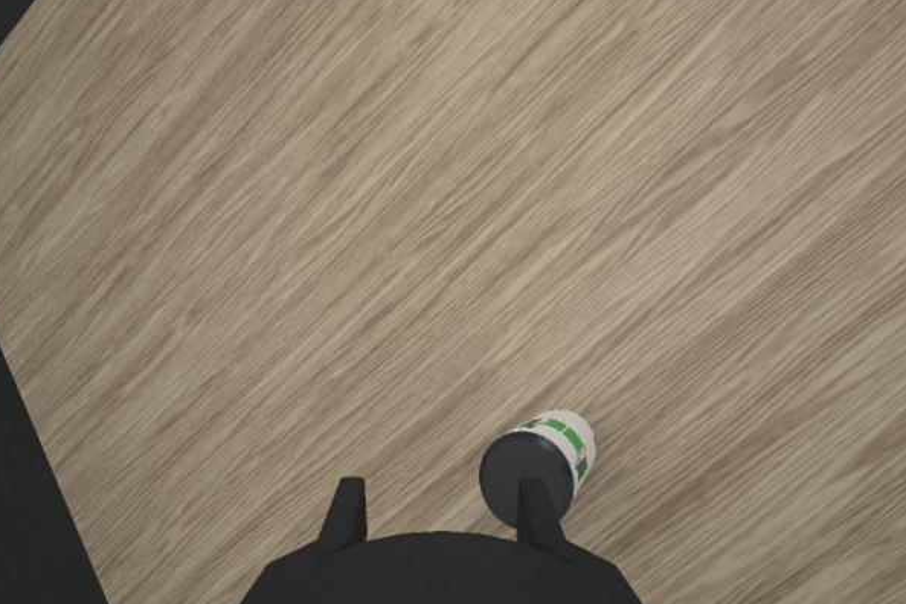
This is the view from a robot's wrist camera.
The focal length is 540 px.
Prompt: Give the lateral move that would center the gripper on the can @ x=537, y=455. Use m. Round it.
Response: right 0.05

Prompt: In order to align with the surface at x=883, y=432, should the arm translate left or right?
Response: right

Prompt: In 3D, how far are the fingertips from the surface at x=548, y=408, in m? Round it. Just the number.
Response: 0.28

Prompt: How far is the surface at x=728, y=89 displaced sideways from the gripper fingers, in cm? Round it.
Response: right 22

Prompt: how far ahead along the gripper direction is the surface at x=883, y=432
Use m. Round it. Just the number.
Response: 0.17

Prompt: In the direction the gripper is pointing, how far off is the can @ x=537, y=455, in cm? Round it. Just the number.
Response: 12

